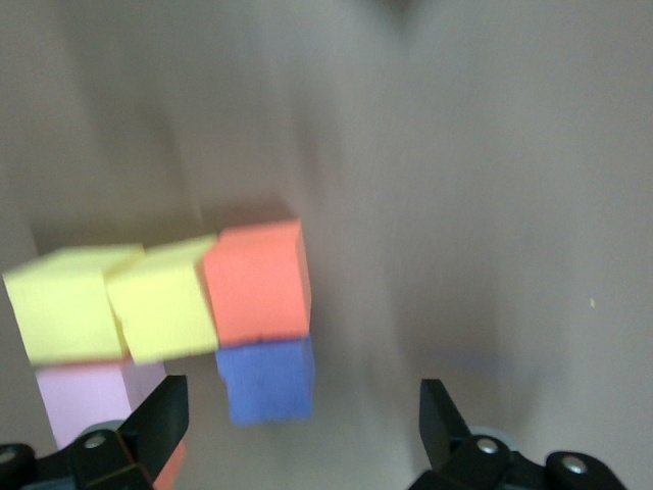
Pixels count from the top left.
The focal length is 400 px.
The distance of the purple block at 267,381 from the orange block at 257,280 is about 7.3 centimeters.
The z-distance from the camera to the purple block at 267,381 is 26.7 centimeters.
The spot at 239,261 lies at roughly 24.5 centimeters from the camera.
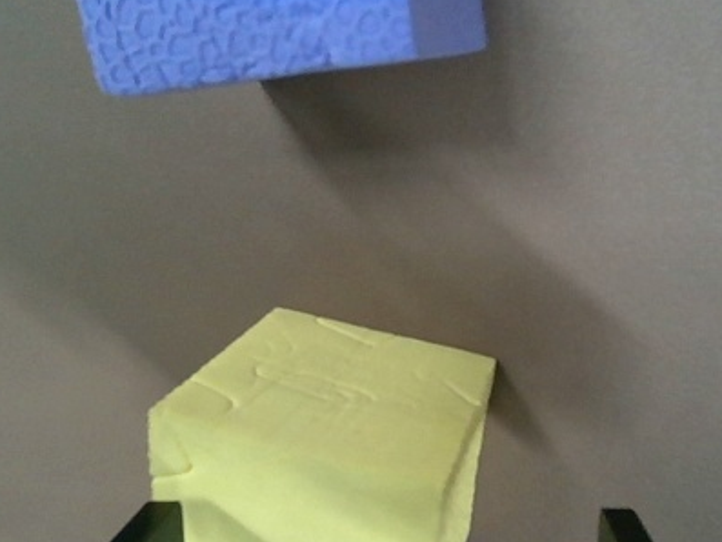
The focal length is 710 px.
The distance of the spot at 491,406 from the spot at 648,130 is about 8.2 centimeters.
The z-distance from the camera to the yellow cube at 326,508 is 14.0 centimeters.
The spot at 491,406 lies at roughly 18.9 centimeters from the camera.
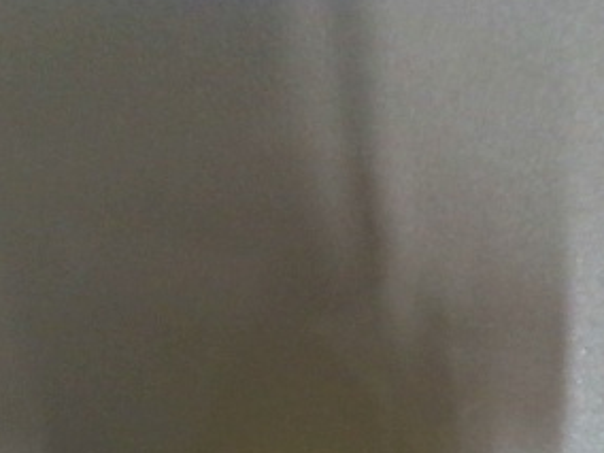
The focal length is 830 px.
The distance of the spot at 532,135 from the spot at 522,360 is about 3.9 centimeters.
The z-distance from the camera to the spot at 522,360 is 14.4 centimeters.
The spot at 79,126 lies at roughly 14.9 centimeters from the camera.
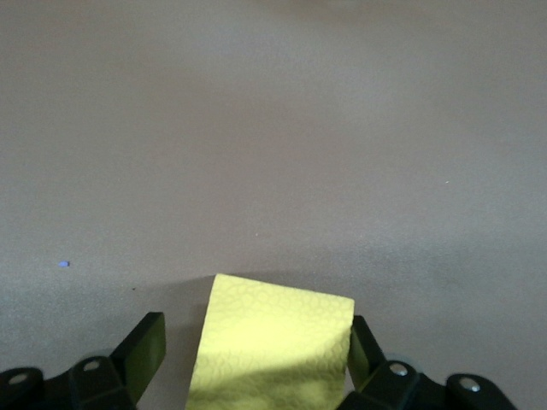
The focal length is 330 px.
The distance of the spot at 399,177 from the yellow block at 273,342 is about 14.4 centimeters.
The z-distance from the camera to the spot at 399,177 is 22.0 centimeters.
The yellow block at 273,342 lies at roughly 12.8 centimeters from the camera.
